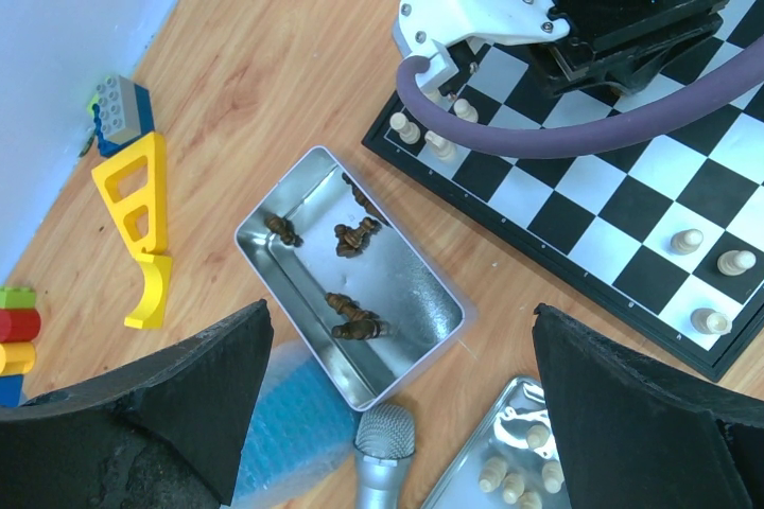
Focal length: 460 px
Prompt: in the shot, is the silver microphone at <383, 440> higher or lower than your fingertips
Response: The silver microphone at <383, 440> is lower in the shot.

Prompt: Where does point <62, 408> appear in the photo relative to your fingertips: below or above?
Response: Point <62, 408> appears below the fingertips in the photo.

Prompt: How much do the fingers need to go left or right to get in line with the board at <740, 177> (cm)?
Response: I'd say 22.0 cm right.

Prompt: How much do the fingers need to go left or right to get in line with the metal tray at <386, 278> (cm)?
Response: I'd say 1.6 cm left.

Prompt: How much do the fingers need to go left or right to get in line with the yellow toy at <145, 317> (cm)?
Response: I'd say 26.2 cm left.

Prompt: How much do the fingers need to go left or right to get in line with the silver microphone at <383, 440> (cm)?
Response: I'd say 1.6 cm left.

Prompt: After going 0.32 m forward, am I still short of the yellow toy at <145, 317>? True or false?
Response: false

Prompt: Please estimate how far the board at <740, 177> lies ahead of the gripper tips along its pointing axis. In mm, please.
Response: 149 mm.

